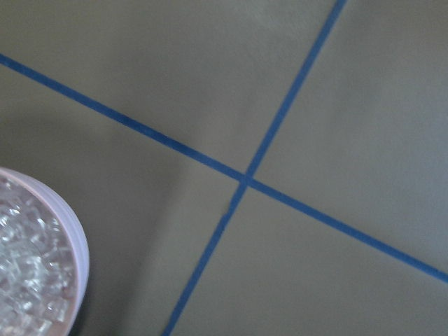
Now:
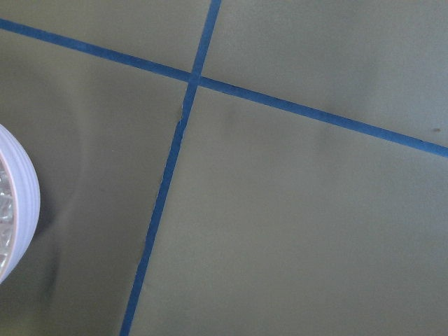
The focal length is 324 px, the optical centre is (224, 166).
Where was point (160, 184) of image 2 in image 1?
[195, 268]
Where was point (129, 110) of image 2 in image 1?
[180, 197]
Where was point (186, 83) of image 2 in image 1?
[237, 182]
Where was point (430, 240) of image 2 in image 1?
out of view
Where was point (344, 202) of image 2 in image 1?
[359, 314]
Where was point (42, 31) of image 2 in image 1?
[114, 109]
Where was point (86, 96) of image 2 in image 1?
[143, 177]
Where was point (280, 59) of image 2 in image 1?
[326, 176]
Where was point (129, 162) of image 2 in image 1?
[170, 243]
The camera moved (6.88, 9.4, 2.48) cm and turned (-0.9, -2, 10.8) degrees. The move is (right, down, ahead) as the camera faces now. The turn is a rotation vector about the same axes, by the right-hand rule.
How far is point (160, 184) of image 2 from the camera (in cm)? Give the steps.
In image 1: (195, 268)
Lens distortion: small
With the camera's turn undone = (195, 268) rotated by (0.9, 2, -10.8) degrees = (225, 265)
Disparity in y = 265 - 184 = 81 px
Pixels from centre = 265 - 166 = 99 px
Depth = (focal length * move down - pixels from centre * move ahead) / disparity = (324 * 9.4 - 99 * 2.48) / 81 = (3045.6 - 245.52) / 81 = 2800.08 / 81 = 34.6 cm
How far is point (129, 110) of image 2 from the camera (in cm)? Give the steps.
In image 1: (180, 197)
Lens distortion: small
With the camera's turn undone = (180, 197) rotated by (0.9, 2, -10.8) degrees = (198, 198)
Disparity in y = 198 - 110 = 88 px
Pixels from centre = 198 - 166 = 32 px
Depth = (focal length * move down - pixels from centre * move ahead) / disparity = (324 * 9.4 - 32 * 2.48) / 88 = (3045.6 - 79.36) / 88 = 2966.24 / 88 = 33.7 cm
